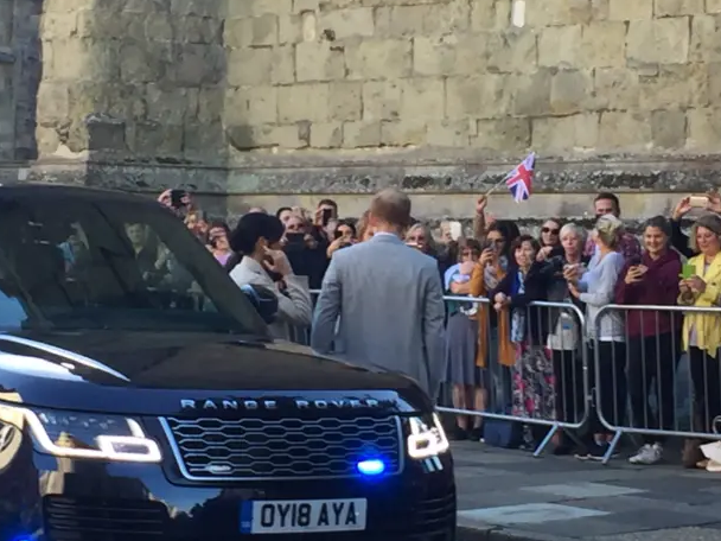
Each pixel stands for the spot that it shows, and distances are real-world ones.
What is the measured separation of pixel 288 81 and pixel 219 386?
13518 millimetres

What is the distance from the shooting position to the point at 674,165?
16715 mm

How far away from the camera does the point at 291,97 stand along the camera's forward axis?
20.0 meters

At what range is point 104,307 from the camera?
773 centimetres

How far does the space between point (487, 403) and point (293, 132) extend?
628cm

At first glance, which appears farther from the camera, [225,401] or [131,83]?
[131,83]

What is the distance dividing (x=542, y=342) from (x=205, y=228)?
3924 millimetres

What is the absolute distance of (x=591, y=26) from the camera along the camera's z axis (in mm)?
17360

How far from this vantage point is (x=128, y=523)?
6418 mm

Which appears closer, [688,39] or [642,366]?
[642,366]

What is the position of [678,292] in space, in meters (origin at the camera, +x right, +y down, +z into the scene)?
(2.23, 0.15, 13.16)

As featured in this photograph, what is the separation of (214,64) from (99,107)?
145cm

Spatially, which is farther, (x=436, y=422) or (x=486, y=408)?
(x=486, y=408)

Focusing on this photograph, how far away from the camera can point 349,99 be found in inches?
765

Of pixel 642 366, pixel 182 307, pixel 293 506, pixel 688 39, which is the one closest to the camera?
pixel 293 506

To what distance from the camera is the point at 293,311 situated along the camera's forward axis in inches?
397

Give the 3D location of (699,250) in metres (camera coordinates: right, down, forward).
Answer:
(2.39, -0.14, 13.22)

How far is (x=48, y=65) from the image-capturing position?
67.9 feet

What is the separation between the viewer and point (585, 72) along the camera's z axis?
17406 mm

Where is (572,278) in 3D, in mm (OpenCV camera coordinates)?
(1539, 56, 13645)

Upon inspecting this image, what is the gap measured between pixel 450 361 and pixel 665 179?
3.23 m

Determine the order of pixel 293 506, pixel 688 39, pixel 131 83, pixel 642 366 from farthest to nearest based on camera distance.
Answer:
pixel 131 83 → pixel 688 39 → pixel 642 366 → pixel 293 506

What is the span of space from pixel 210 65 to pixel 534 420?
819cm
